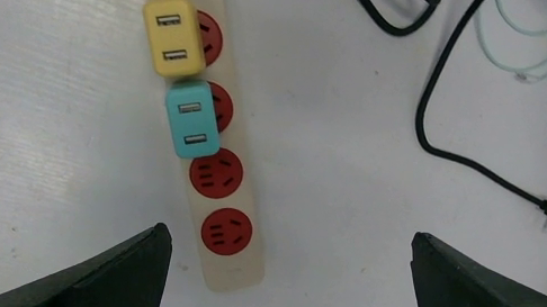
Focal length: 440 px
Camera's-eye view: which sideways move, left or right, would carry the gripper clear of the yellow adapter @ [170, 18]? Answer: right
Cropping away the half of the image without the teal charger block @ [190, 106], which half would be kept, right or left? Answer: left
